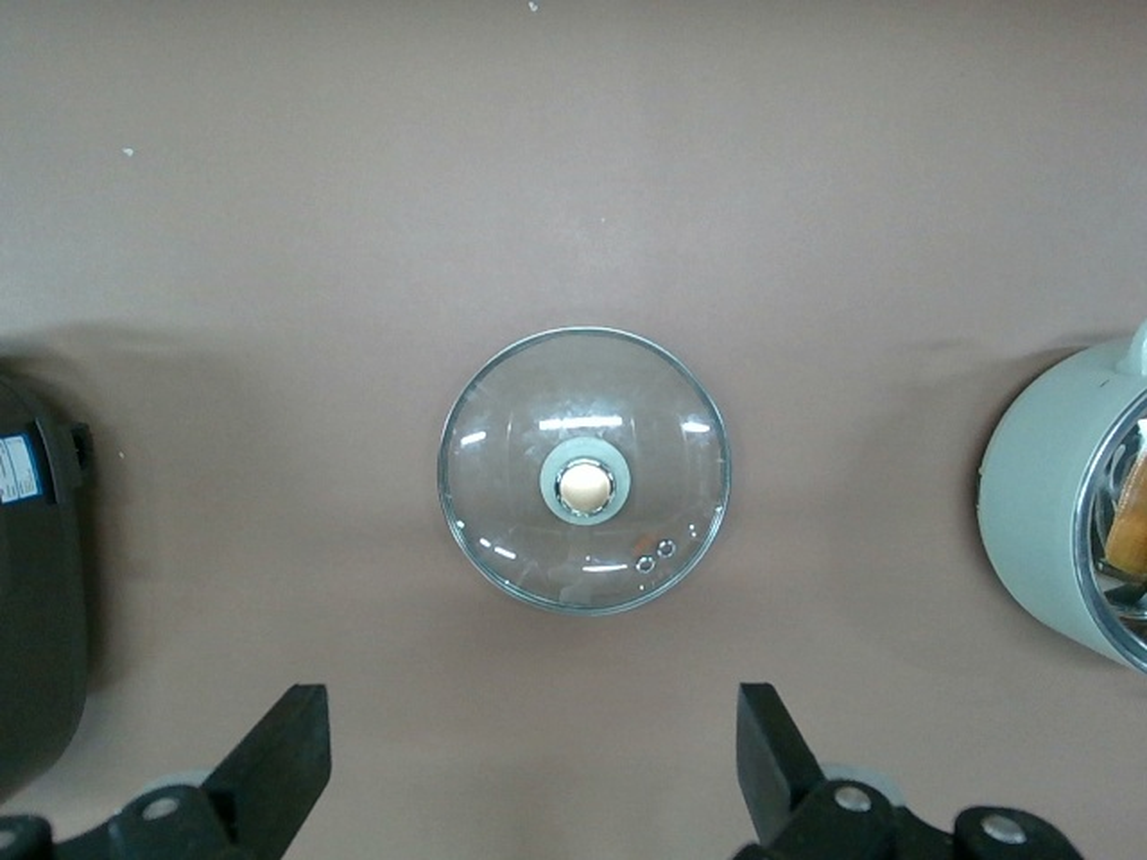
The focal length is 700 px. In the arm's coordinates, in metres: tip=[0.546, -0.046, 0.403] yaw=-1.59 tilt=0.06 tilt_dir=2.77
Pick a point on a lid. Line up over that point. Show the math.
Lid: pixel (583, 455)
Spot straight below the gripper: (575, 449)
Error right in the picture ≈ 0.006 m
Error up in the picture ≈ -0.004 m
Picture right, in the arm's axes = (cos(yaw), sin(yaw)) = (cos(-1.59), sin(-1.59)) = (-0.019, -1.000)
Picture up, in the arm's axes = (-sin(yaw), cos(yaw)) = (1.000, -0.019)
Move = error right * picture right + error up * picture up = 0.006 * (-0.019, -1.000) + (-0.004) * (1.000, -0.019) = (-0.004, -0.006) m
Target = tip + move = (0.546, -0.046) + (-0.004, -0.006) = (0.542, -0.052) m
Length of the move = sqrt((-0.004)^2 + (-0.006)^2) = 0.007 m
Lined up before the move (within 0.02 m)? 0.007 < 0.02, so yes
